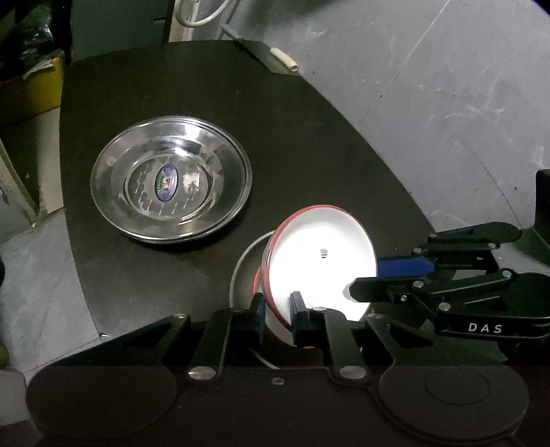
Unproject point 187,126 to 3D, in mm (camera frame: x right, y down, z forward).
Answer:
(-102, -122, 259)

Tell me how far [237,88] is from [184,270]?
0.324 m

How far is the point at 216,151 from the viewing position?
26.5 cm

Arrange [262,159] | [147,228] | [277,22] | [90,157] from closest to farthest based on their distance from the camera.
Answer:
[147,228]
[90,157]
[262,159]
[277,22]

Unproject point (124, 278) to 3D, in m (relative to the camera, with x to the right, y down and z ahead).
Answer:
(-0.135, 0.038, 0.195)

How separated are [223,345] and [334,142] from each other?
38.5 cm

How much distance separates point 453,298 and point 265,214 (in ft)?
0.672

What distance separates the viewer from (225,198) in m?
0.245

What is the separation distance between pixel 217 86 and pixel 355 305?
38.8 cm

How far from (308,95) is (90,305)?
0.485 meters

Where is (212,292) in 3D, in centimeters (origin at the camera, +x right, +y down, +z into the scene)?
(-5.9, 5.1, 22.0)

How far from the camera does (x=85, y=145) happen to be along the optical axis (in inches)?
9.28

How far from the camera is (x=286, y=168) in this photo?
1.066ft

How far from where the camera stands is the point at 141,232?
0.196 metres

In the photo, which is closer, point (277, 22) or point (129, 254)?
point (129, 254)

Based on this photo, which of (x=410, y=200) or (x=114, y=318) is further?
(x=410, y=200)

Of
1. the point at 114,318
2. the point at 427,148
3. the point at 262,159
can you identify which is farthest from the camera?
the point at 427,148

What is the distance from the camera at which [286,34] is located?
17.99 inches

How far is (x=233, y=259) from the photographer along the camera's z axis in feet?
0.795

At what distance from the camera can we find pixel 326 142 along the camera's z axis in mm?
386

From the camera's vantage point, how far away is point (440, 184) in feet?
1.179

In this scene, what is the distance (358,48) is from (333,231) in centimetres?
40.0
